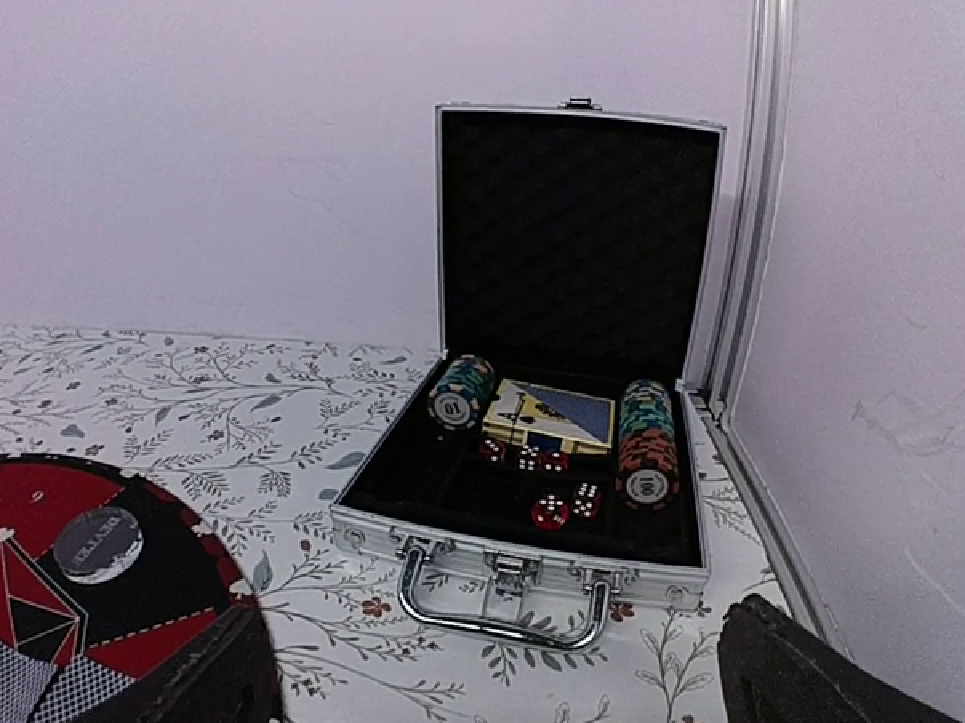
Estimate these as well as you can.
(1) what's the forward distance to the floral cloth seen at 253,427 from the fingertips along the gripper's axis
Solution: 0.278 meters.
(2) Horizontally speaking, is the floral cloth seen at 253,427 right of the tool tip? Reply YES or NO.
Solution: NO
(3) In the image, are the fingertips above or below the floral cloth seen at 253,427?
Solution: Below.
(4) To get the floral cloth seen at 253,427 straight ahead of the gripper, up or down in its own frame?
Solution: Down.
